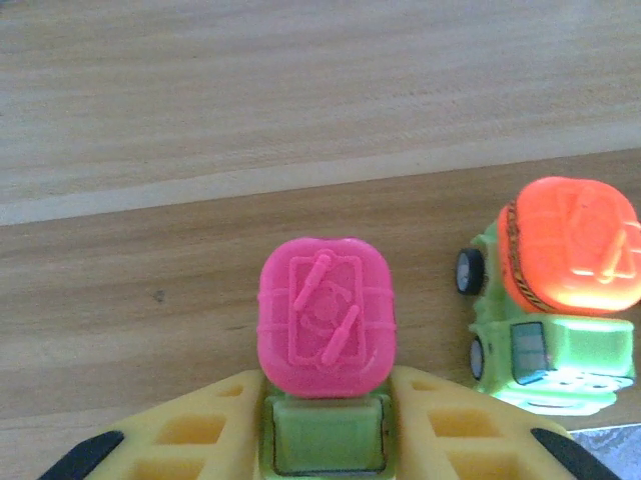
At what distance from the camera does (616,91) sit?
0.136 metres

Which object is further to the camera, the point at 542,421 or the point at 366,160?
the point at 366,160

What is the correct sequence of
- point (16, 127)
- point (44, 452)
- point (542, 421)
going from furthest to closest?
1. point (16, 127)
2. point (44, 452)
3. point (542, 421)

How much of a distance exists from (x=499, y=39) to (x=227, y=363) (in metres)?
0.152

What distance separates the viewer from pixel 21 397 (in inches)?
4.18

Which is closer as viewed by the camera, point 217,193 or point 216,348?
point 216,348

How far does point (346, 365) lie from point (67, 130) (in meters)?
0.138

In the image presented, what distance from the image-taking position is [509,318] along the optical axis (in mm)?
90

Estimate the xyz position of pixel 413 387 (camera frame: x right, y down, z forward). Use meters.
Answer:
(0.019, 0.030, 0.080)

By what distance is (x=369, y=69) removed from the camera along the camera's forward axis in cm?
14.7

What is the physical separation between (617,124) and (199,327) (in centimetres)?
15.0

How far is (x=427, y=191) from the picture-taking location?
124 mm

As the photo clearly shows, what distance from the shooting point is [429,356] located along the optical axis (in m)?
0.104

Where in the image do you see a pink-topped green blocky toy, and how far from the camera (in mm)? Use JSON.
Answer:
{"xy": [326, 328], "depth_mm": 72}

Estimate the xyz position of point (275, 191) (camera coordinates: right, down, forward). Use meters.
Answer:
(-0.015, -0.016, 0.128)

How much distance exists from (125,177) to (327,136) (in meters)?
0.071

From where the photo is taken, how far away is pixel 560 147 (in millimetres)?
128

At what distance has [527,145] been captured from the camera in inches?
5.08
